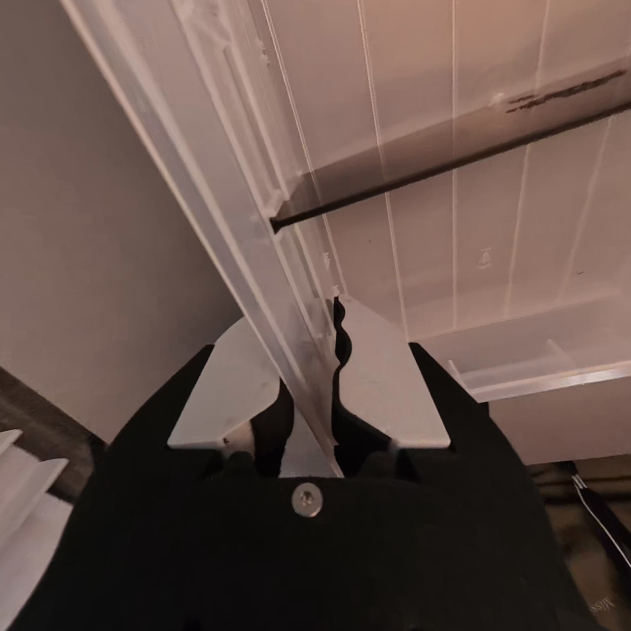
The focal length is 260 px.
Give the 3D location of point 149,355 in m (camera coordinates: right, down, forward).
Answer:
(-0.131, 0.031, 0.208)

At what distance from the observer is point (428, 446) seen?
6.3 centimetres

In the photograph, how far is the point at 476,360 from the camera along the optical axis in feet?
0.585

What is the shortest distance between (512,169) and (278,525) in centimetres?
17.9

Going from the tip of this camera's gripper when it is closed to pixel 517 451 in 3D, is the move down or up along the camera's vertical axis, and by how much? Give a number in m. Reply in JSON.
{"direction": "down", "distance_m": 0.163}

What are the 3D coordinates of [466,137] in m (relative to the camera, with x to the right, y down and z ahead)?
(0.061, -0.072, 0.108)

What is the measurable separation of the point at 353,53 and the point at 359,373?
12.9 centimetres

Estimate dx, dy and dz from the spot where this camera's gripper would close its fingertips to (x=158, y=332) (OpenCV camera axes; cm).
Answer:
(-11.5, 2.1, 5.1)

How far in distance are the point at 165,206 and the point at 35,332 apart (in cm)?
15.2

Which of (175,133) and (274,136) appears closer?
(175,133)

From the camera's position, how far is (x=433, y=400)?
7.3 centimetres

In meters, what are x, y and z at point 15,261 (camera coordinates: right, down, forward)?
(-0.183, -0.033, 0.161)

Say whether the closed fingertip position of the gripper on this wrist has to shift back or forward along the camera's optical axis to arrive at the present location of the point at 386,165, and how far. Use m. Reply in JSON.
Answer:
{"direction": "back", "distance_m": 0.026}

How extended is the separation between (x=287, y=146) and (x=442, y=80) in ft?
0.236

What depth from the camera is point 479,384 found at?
0.551 ft

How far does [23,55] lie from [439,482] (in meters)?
0.210

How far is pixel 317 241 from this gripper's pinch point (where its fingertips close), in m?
0.031

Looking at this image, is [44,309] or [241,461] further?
[44,309]

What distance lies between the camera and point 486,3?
0.102m

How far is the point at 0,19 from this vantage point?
103mm

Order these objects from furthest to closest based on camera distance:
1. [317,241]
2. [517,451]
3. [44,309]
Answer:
[517,451], [44,309], [317,241]

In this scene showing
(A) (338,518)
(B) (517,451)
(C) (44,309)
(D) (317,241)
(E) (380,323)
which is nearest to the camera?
(A) (338,518)

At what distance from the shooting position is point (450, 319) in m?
0.190

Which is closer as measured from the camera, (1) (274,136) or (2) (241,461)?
(2) (241,461)

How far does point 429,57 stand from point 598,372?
0.614ft

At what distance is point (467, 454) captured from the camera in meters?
0.061

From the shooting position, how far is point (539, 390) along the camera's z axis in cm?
16.1
